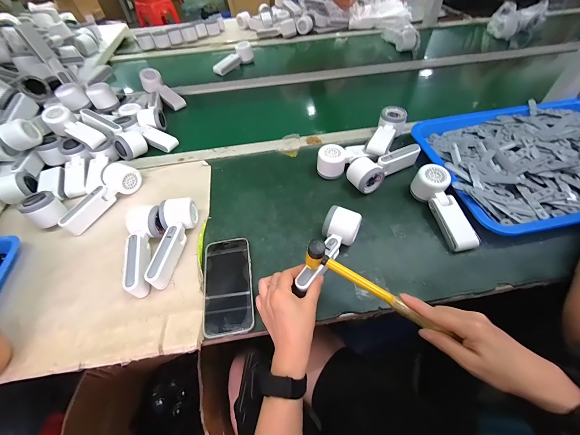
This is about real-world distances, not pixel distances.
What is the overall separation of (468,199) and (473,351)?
0.282m

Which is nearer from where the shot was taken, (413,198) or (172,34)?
(413,198)

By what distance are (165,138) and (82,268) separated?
353mm

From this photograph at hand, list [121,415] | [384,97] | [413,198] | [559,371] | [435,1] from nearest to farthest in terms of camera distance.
[559,371] → [413,198] → [121,415] → [435,1] → [384,97]

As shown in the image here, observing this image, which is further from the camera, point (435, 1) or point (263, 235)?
point (435, 1)

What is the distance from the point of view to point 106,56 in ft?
3.476

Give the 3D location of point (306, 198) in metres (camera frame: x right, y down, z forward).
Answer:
(0.035, -0.040, 0.540)

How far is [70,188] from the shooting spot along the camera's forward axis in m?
0.574

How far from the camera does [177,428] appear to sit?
30.52 inches

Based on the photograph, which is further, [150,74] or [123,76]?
[123,76]

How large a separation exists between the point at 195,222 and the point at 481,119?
27.36 inches

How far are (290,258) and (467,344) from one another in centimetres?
26.8

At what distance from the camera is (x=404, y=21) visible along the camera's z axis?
98.2 centimetres

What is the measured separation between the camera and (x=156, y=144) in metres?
0.648

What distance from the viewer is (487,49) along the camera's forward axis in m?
1.067

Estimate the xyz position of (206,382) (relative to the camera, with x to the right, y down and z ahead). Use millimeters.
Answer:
(-193, 379, 601)

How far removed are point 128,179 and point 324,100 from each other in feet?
4.298

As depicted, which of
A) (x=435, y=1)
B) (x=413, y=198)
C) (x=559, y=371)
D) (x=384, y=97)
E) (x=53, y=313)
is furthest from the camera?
(x=384, y=97)

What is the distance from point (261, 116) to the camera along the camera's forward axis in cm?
97.3

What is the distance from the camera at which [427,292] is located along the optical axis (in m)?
0.413

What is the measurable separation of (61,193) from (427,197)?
0.757m

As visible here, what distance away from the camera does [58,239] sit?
511 millimetres

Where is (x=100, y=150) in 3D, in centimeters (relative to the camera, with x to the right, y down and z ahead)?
(-44.5, -15.6, 61.3)
